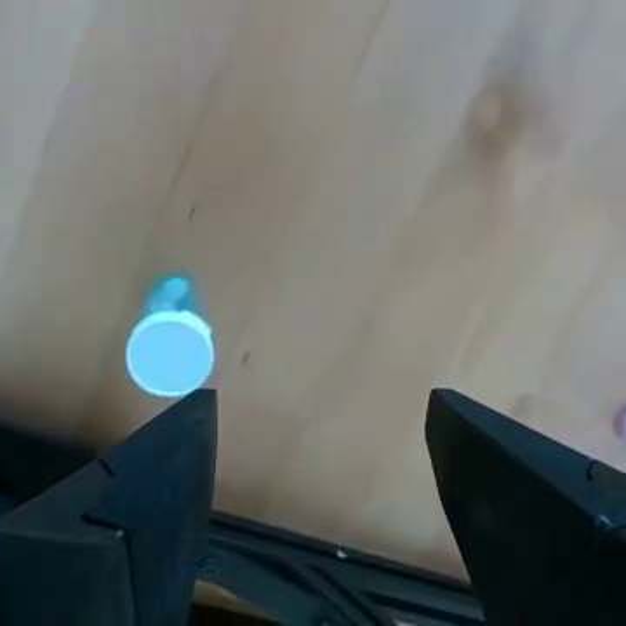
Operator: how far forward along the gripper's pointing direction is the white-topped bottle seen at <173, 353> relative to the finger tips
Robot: Around 2.5 in
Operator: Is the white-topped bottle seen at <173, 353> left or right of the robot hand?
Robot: Left
